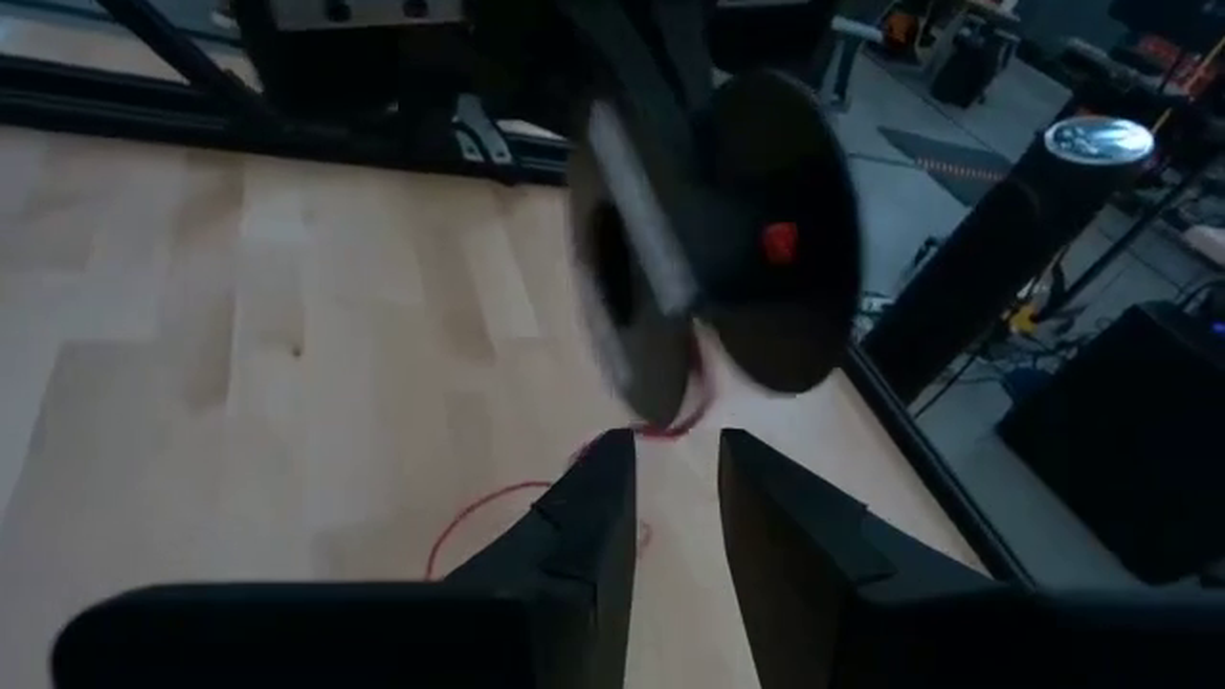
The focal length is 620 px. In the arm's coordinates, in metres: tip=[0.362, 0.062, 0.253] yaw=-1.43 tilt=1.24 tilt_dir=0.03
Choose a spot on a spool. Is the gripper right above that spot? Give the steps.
Spool: at (718, 238)
Spot straight below the gripper: below the image
Error right in the image ≈ 0.004 m
Error up in the image ≈ 0.042 m
Image right, in the arm's axes = (cos(yaw), sin(yaw)) = (cos(-1.43), sin(-1.43)) = (0.140, -0.990)
Image up, in the arm's axes = (-sin(yaw), cos(yaw)) = (0.990, 0.140)
Move = error right × image right + error up × image up = 0.004 × (0.140, -0.990) + 0.042 × (0.990, 0.140) = (0.042, 0.002) m
Goal = tip + move = (0.362, 0.062) + (0.042, 0.002) = (0.404, 0.064) m
Length of the move = √(0.042² + 0.002²) = 0.042 m
Lined up (within 0.02 m)? 0.042 ≥ 0.02, so no
